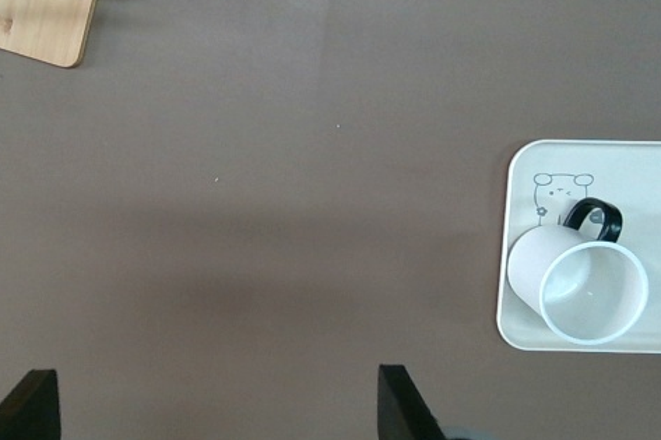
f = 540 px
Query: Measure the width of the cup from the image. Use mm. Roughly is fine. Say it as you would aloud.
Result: ninety-four millimetres
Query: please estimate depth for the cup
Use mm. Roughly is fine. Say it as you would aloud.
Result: five hundred thirty-three millimetres
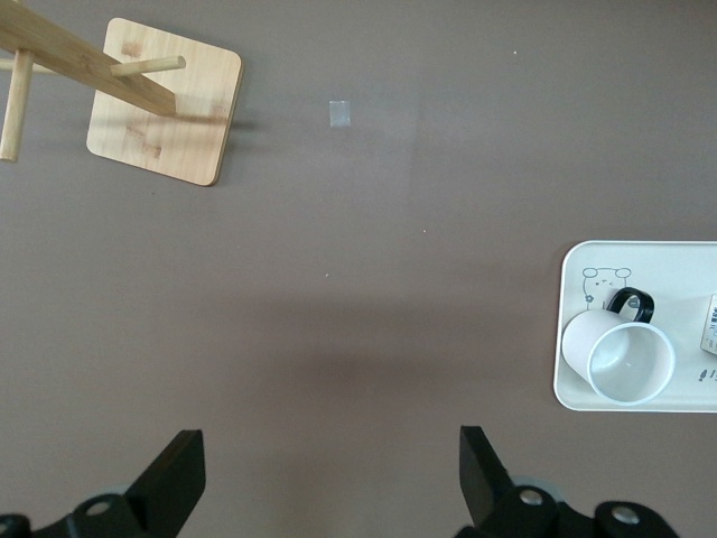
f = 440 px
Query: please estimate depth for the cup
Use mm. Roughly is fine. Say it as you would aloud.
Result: five hundred thirty-two millimetres
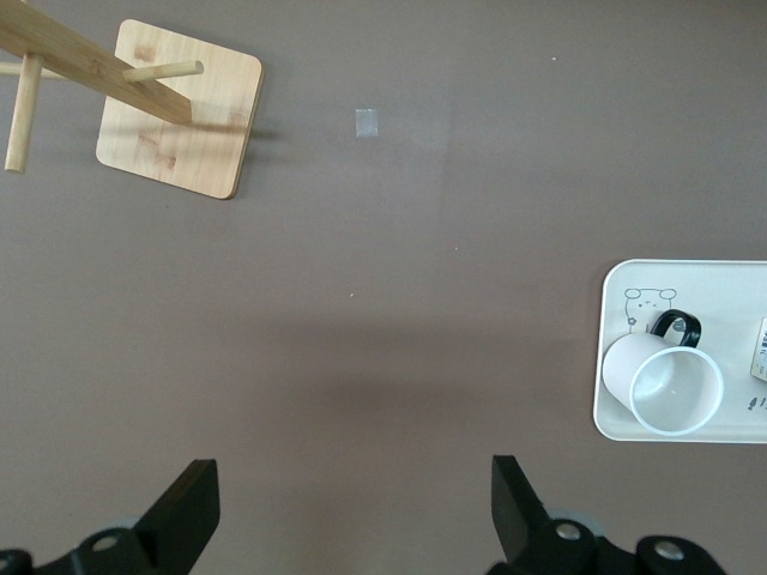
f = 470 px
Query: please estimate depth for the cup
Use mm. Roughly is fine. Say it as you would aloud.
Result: five hundred thirty-one millimetres
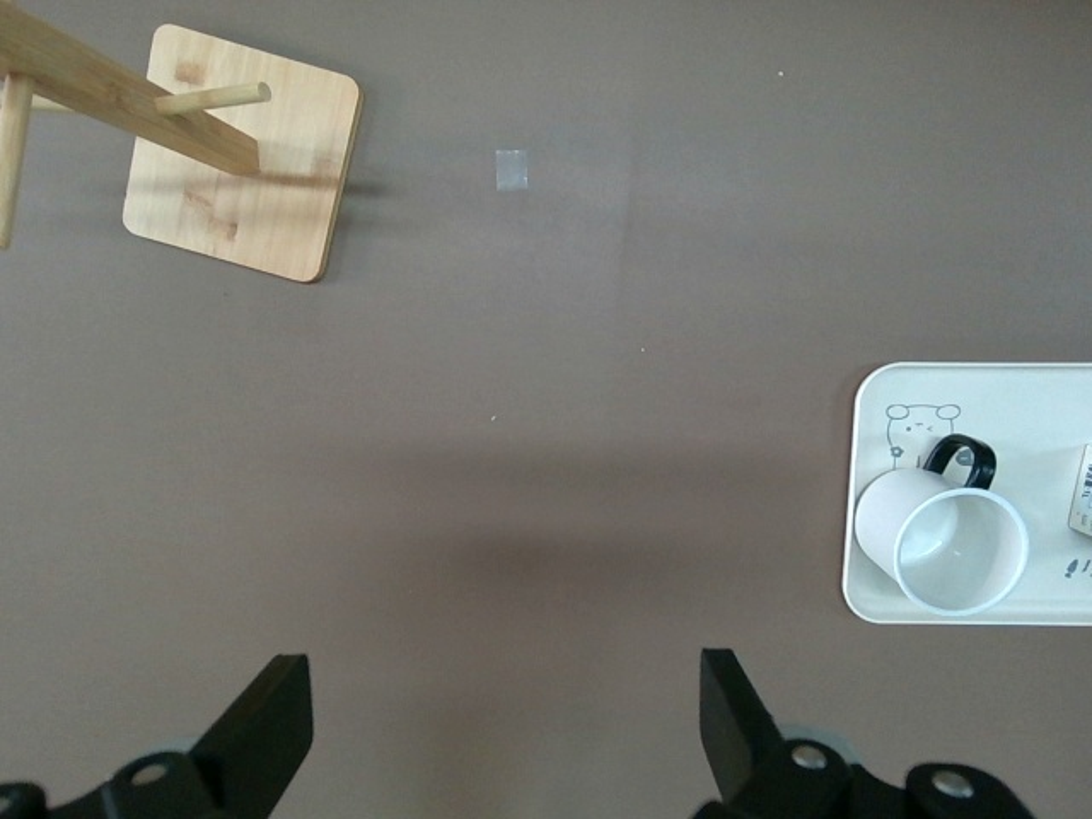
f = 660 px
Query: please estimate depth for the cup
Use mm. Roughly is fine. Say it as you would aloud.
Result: five hundred twenty-nine millimetres
